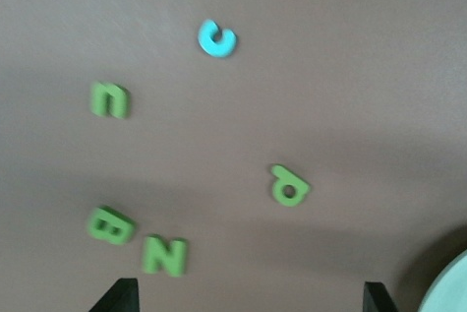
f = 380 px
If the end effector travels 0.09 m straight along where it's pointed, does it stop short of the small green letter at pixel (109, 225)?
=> yep
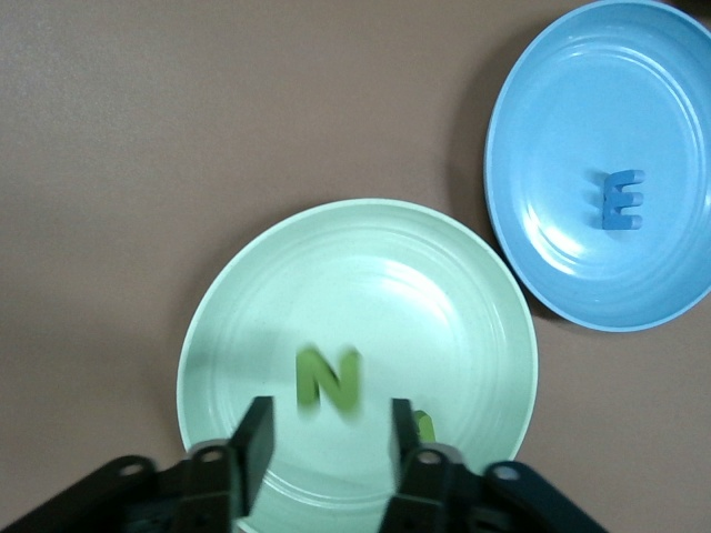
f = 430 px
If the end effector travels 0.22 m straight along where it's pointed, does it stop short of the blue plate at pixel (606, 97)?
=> nope
